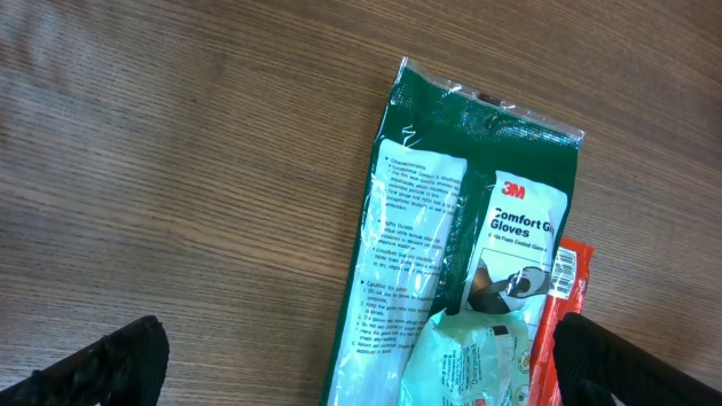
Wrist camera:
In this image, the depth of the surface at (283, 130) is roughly 19.9 centimetres.
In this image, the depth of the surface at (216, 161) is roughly 19.1 centimetres.
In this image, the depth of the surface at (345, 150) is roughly 20.8 centimetres.
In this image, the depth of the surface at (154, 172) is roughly 18.3 centimetres.
